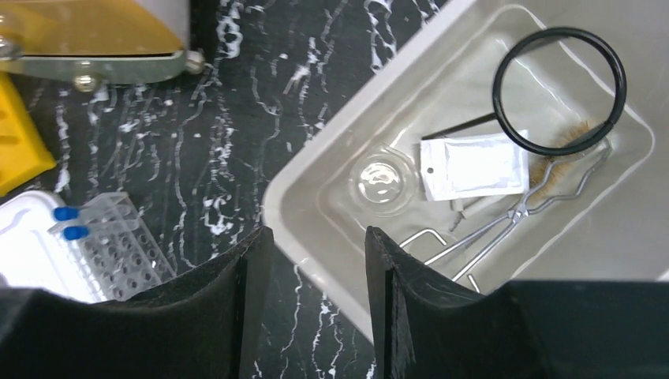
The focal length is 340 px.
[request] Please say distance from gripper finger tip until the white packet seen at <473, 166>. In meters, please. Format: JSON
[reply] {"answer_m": 0.228}
